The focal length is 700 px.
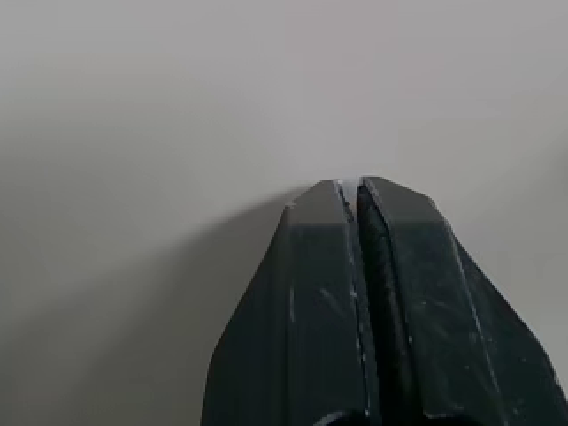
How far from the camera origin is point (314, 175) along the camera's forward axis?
107 millimetres

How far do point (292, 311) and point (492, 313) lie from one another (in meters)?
0.02

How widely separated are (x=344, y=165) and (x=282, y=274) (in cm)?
3.8

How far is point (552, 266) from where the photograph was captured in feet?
0.32

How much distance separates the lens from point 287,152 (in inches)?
4.31

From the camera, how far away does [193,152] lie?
11.1cm

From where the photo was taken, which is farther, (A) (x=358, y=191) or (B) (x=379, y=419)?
(A) (x=358, y=191)

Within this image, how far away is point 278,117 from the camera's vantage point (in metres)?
0.11

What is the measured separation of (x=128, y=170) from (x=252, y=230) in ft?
0.07

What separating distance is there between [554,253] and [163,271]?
0.06 m

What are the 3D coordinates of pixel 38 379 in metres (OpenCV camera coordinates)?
(-0.032, 0.022, 0.095)

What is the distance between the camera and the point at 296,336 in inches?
2.56

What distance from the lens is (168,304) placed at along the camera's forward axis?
3.89 inches

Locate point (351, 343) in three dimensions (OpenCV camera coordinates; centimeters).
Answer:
(0.6, 1.2, 6.5)

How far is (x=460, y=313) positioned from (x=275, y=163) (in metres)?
0.05

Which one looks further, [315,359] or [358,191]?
[358,191]

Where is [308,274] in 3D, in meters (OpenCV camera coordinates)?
(0.002, 0.006, 0.071)

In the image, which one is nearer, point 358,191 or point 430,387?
point 430,387

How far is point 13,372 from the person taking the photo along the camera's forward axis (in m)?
0.10

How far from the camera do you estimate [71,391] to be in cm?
9.4
